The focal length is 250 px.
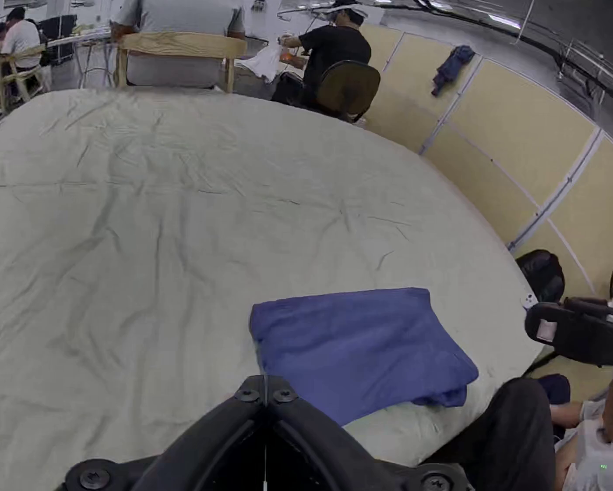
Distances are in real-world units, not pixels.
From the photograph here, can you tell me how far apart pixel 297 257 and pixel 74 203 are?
0.352 m

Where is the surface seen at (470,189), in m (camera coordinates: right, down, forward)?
(1.086, -0.384, 1.415)

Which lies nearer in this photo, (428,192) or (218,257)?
(218,257)

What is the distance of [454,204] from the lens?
0.908 metres

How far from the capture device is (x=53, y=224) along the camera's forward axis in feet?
0.725

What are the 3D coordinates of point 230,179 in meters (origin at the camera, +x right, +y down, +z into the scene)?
(-0.133, -0.122, 0.428)

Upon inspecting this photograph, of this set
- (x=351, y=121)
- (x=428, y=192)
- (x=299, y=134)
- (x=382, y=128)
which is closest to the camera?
(x=299, y=134)

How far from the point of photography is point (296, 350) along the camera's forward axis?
0.226m

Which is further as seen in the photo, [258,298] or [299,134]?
[299,134]

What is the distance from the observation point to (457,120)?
1479 millimetres

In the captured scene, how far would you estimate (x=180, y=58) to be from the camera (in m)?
0.672

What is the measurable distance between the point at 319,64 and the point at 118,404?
1.746m

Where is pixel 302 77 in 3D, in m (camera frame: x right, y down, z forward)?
(0.011, -1.227, 1.573)

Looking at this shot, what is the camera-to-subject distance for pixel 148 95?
61.8cm

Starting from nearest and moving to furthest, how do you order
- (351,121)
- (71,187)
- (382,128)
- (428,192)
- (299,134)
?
1. (71,187)
2. (299,134)
3. (428,192)
4. (351,121)
5. (382,128)

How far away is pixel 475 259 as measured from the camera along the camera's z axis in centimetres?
64.0

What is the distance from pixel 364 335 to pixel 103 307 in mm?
286

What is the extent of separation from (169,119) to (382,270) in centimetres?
60.9

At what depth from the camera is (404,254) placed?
0.479 m

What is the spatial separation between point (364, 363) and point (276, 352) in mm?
93

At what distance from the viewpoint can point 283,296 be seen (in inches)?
11.93

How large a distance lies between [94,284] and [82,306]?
0.102 ft

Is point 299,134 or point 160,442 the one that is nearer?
point 160,442
